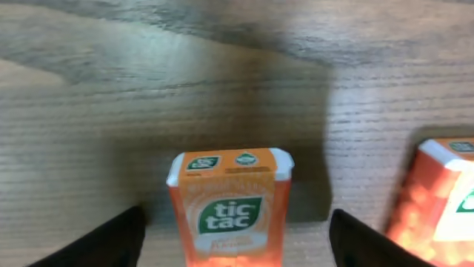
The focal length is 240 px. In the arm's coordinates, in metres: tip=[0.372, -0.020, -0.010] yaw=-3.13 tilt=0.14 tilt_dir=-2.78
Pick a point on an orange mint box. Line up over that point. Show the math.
Orange mint box: pixel (230, 211)
Going straight down, the gripper lands at: (232, 223)
Offset right in the image ≈ -0.002 m
Offset up in the image ≈ 0.019 m
Image right, in the arm's axes = (cos(yaw), sin(yaw)) = (cos(-3.13), sin(-3.13)) = (-1.000, -0.012)
Image up, in the arm's axes = (-sin(yaw), cos(yaw)) = (0.012, -1.000)
Move = offset right · image right + offset up · image up = -0.002 · (-1.000, -0.012) + 0.019 · (0.012, -1.000) = (0.002, -0.019) m
New position = tip + move = (0.372, -0.020) + (0.002, -0.019) = (0.374, -0.039) m
Length of the move = √(0.002² + (-0.019)²) = 0.019 m
Lined up before the move (within 0.02 m)? 0.019 < 0.02, so yes
